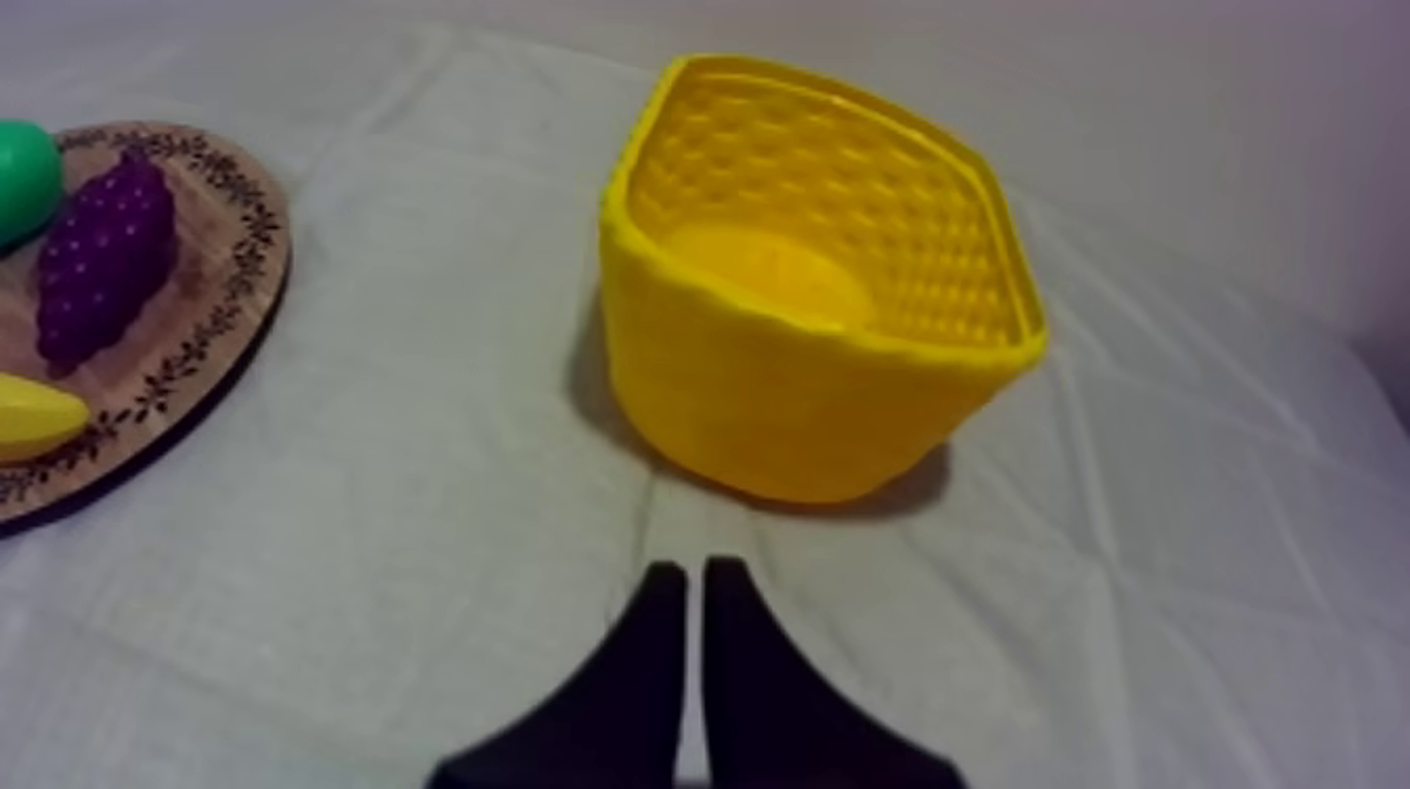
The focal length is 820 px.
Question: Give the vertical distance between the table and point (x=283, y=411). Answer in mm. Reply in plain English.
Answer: Point (x=283, y=411) is 0 millimeters above the table.

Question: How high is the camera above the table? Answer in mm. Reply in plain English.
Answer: The lens's height over the table is 266 millimeters.

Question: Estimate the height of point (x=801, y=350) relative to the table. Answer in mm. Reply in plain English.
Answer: Point (x=801, y=350) is 96 millimeters above the table.

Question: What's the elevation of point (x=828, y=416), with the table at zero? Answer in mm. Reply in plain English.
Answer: Relative to the table, the height of point (x=828, y=416) is 67 millimeters.

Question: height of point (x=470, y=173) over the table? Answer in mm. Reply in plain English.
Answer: Point (x=470, y=173) is 0 millimeters above the table.

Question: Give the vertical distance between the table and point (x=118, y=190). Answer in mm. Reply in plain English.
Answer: Measured up from the table, point (x=118, y=190) is at 48 millimeters.

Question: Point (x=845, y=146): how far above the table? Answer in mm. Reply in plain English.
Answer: Point (x=845, y=146) is 70 millimeters above the table.

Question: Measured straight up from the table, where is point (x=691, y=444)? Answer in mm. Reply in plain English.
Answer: Relative to the table, the height of point (x=691, y=444) is 24 millimeters.

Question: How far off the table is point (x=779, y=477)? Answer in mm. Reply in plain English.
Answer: Measured up from the table, point (x=779, y=477) is at 23 millimeters.

